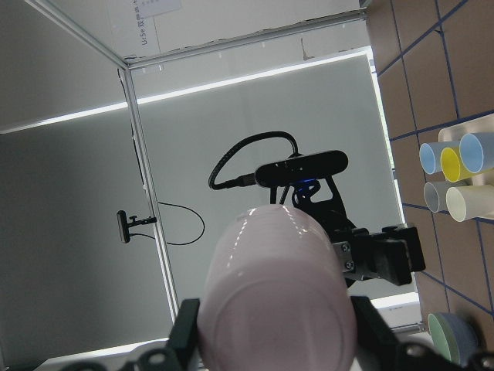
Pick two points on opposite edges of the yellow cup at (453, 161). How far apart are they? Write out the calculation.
Actual size ≈ 7.5 cm
Endpoints: (447, 148), (462, 180)
Apparent size = sqrt((462 - 447)^2 + (180 - 148)^2) = 35 px
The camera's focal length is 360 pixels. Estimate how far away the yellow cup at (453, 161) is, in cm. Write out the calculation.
Depth = focal length * actual size / apparent size = 360 * 7.5 / 35 = 77.1 cm
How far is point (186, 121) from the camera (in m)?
2.490
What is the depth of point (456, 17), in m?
0.774
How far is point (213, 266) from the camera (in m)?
0.159
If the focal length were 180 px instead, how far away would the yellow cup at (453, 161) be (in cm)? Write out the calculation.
Depth = focal length * actual size / apparent size = 180 * 7.5 / 35 = 38.6 cm
